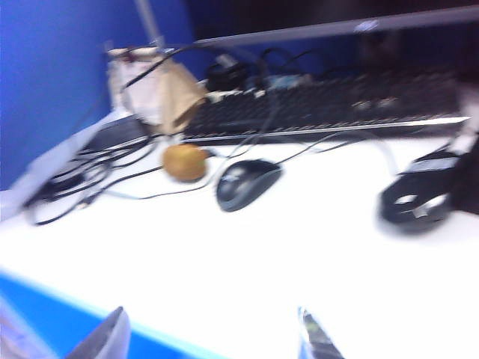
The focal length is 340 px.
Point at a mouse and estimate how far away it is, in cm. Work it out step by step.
Location: (247, 179)
Endpoints: (231, 164), (258, 196)
Apparent size = √((258 − 231)² + (196 − 164)²) = 42 px
Real size ≈ 5.6 cm
Depth = focal length × real size ÷ apparent size = 340 × 5.6 ÷ 42 = 45.3 cm
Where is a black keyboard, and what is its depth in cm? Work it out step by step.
Location: (401, 102)
Endpoints: (197, 113), (457, 100)
Apparent size = √((457 − 197)² + (113 − 100)²) = 260 px
Real size ≈ 40.7 cm
Depth = focal length × real size ÷ apparent size = 340 × 40.7 ÷ 260 = 53.2 cm
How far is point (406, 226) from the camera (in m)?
0.318
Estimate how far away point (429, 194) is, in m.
0.313
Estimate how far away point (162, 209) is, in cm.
46.1
